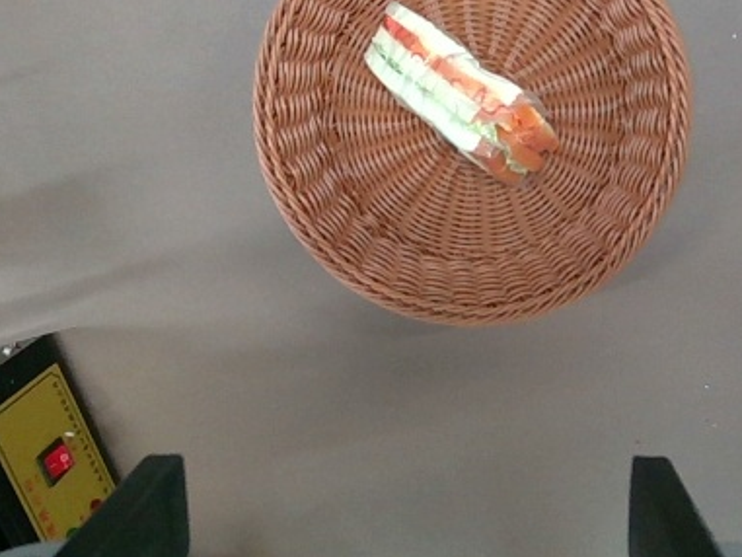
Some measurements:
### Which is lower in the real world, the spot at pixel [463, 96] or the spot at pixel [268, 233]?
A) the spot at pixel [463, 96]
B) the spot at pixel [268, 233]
B

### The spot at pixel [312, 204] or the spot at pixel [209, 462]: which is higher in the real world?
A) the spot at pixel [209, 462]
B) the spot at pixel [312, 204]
B

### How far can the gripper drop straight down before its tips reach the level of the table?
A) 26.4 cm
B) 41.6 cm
B

